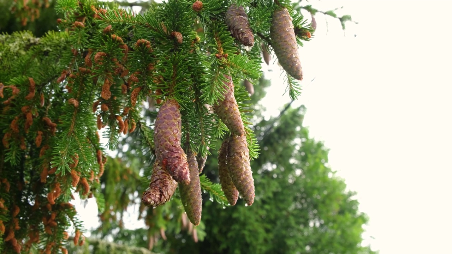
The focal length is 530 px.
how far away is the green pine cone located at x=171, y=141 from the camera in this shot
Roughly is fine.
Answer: 76 cm
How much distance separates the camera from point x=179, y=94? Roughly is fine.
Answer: 85 cm
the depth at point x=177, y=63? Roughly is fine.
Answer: 87 cm
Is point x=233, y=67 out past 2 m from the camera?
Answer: no
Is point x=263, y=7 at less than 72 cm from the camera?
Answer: no
